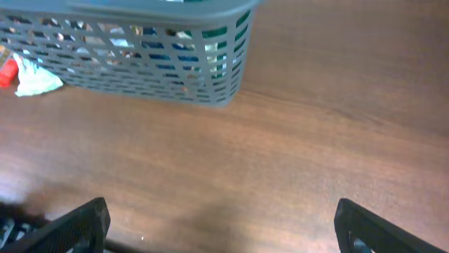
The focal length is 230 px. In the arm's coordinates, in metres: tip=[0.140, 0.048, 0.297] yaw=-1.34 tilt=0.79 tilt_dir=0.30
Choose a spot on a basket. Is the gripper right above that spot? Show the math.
Basket: pixel (158, 49)
Where the gripper would land: (234, 210)
Gap right in the picture ≈ -0.081 m
Gap up in the picture ≈ 0.169 m
Picture right, in the arm's axes = (cos(yaw), sin(yaw)) = (cos(-1.34), sin(-1.34)) = (0.229, -0.973)
Picture up, in the arm's axes = (-sin(yaw), cos(yaw)) = (0.973, 0.229)
Move = gap right * picture right + gap up * picture up = -0.081 * (0.229, -0.973) + 0.169 * (0.973, 0.229) = (0.146, 0.118) m
Goal = tip + move = (0.140, 0.048) + (0.146, 0.118) = (0.286, 0.166) m
Distance to move = sqrt(0.146^2 + 0.118^2) = 0.188 m
Lined up (within 0.02 m)? 0.188 >= 0.02, so no
